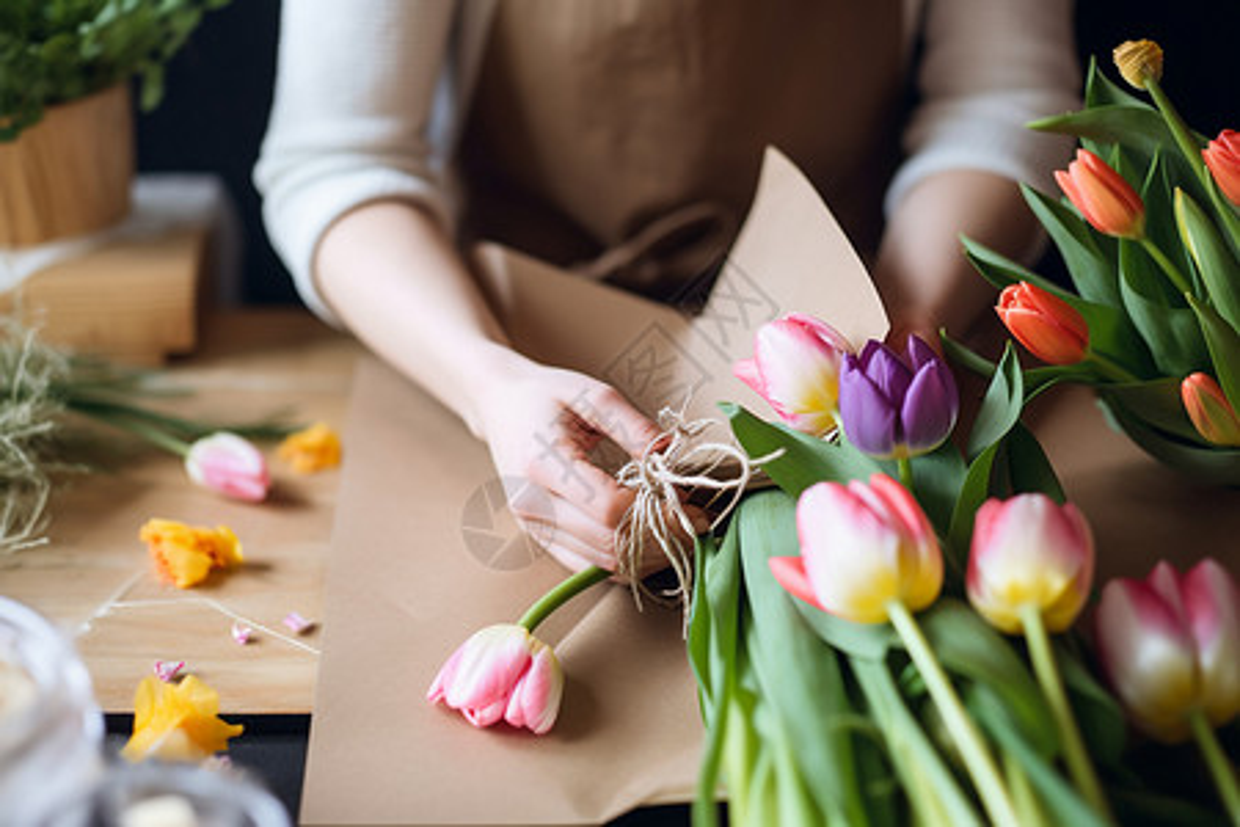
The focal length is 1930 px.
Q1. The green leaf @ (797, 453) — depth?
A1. 75.4 centimetres

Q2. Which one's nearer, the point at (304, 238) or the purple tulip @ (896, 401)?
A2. the purple tulip @ (896, 401)

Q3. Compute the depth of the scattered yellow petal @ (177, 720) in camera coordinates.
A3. 75.0 centimetres

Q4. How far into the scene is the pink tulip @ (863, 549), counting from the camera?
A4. 65.6 centimetres

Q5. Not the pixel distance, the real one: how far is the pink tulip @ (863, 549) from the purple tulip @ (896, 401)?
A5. 7.7 centimetres

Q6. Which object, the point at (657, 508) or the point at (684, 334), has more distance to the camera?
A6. the point at (684, 334)

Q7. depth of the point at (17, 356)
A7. 95.9 centimetres

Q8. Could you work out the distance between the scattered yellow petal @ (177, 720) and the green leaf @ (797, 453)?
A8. 26.3 centimetres

